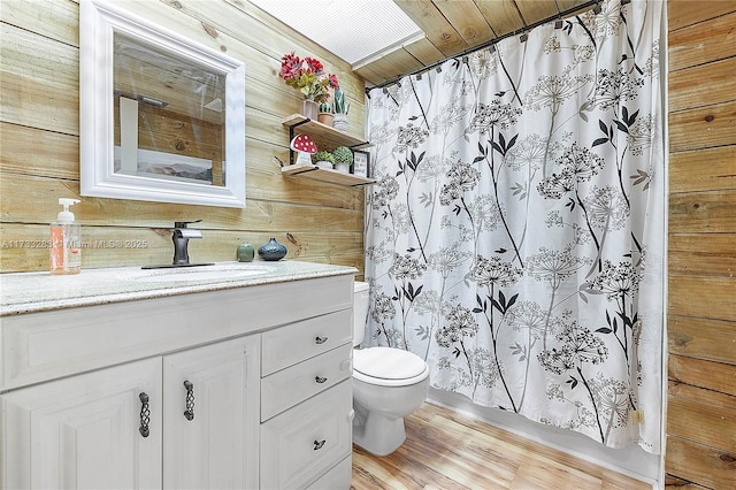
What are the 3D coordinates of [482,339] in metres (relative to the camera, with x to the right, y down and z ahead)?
(0.64, 0.53, 1.75)

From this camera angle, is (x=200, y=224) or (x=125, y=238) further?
(x=200, y=224)

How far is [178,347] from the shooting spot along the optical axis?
820mm

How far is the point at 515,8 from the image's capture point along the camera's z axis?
1.53 m

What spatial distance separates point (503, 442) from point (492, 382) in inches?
11.8

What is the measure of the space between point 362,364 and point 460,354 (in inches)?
24.3

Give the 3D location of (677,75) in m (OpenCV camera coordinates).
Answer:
(1.09, -0.60, 1.10)

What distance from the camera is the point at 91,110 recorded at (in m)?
1.07

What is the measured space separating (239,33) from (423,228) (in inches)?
55.0

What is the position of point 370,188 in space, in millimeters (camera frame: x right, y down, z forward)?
(20, -401, 2211)

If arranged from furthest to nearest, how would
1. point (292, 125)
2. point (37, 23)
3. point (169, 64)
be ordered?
1. point (292, 125)
2. point (169, 64)
3. point (37, 23)

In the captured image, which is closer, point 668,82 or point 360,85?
point 668,82

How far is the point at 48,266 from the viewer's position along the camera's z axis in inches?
40.6

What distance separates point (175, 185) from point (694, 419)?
2080 millimetres

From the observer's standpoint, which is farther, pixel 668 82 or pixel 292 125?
pixel 292 125

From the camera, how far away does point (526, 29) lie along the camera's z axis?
164cm

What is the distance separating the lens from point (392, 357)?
168 cm

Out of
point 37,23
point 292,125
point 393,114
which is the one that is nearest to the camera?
point 37,23

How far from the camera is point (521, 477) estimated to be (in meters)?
1.42

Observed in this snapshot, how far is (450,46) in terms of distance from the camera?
183 cm

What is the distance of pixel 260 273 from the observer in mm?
1188

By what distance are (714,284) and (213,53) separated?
6.81 feet

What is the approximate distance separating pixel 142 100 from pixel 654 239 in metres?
2.13
